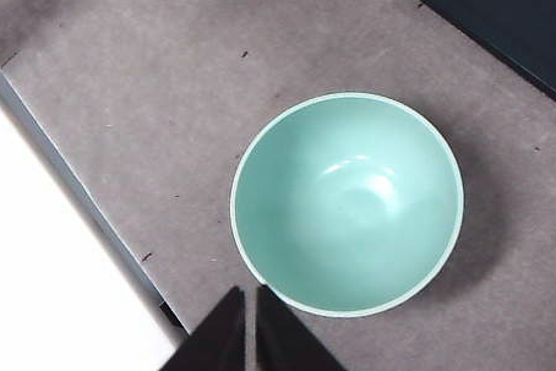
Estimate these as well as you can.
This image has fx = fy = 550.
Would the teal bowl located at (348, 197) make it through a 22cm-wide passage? yes
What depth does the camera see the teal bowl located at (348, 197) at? 33.0cm or so.
